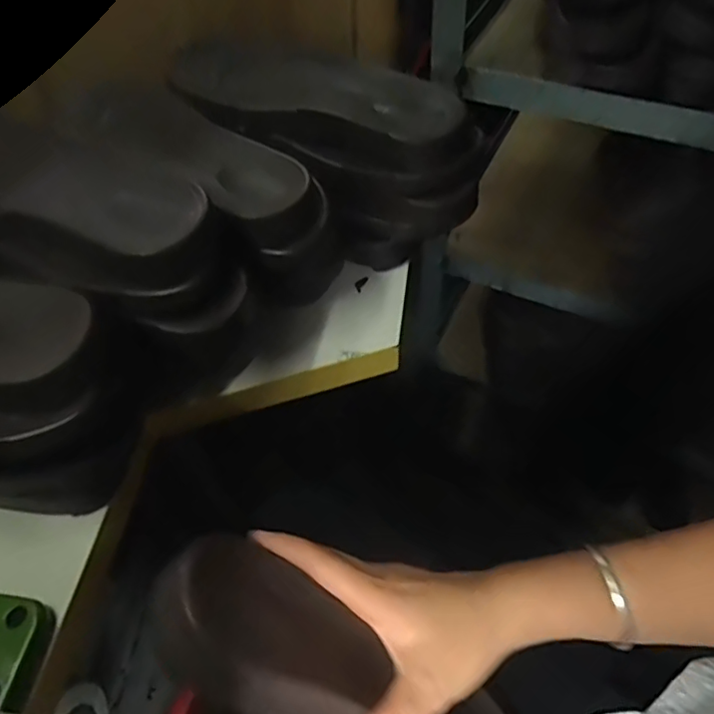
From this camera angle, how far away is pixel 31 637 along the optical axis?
0.38 metres

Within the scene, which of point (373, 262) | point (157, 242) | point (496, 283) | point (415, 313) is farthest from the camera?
point (415, 313)

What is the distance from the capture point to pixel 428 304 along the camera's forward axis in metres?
0.87

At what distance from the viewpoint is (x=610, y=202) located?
65.8 cm

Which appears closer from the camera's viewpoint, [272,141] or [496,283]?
[272,141]

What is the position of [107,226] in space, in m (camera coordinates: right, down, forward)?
(-0.169, -0.088, 0.397)

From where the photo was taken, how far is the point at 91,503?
444mm

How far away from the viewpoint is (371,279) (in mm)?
572

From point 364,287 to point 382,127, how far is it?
0.15 metres

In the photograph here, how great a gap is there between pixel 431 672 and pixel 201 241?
31.5 centimetres

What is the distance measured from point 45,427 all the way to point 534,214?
611mm

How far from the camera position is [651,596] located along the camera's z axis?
390mm

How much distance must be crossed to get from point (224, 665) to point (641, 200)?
0.59 metres

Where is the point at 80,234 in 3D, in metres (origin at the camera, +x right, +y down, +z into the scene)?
(-0.186, -0.082, 0.394)

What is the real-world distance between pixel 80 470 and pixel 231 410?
140 millimetres

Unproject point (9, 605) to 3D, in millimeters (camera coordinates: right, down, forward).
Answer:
(-232, 166, 391)

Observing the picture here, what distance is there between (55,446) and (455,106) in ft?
1.33

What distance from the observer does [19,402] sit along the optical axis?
1.245 ft

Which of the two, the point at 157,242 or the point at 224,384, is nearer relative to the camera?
the point at 157,242

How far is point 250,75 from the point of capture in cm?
55.3

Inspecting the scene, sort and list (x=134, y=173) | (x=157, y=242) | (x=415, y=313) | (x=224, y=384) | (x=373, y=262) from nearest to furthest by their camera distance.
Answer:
(x=157, y=242) → (x=134, y=173) → (x=224, y=384) → (x=373, y=262) → (x=415, y=313)

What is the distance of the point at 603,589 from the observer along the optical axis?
33.8 cm

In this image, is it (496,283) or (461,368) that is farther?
(461,368)
